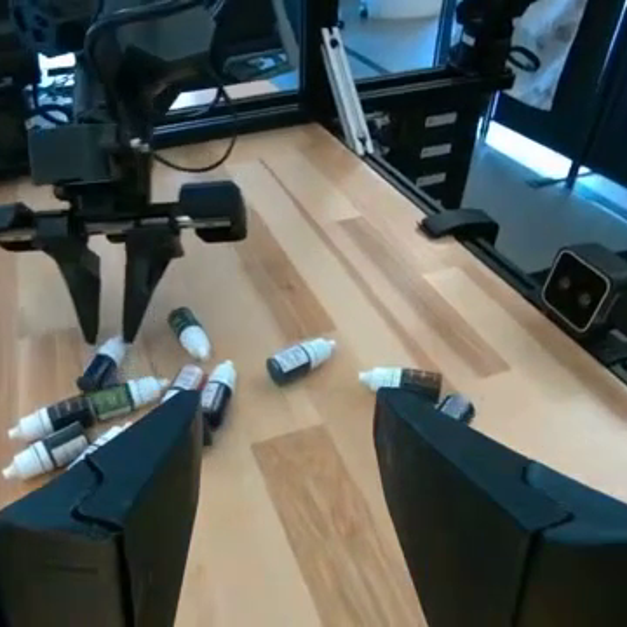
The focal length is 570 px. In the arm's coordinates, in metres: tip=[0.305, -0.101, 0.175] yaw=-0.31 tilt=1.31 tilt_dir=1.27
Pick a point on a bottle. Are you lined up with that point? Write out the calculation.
Bottle: at (296, 359)
Going straight down, the gripper lands: below the image
Gap right in the image ≈ 0.017 m
Gap up in the image ≈ 0.199 m
Image right, in the arm's axes = (cos(yaw), sin(yaw)) = (cos(-0.31), sin(-0.31)) = (0.952, -0.305)
Image up, in the arm's axes = (-sin(yaw), cos(yaw)) = (0.305, 0.952)
Move = gap right × image right + gap up × image up = 0.017 × (0.952, -0.305) + 0.199 × (0.305, 0.952) = (0.077, 0.184) m
New position = tip + move = (0.305, -0.101) + (0.077, 0.184) = (0.382, 0.083) m
Distance to move = √(0.077² + 0.184²) = 0.199 m
Lined up (within 0.02 m)? 0.199 ≥ 0.02, so no
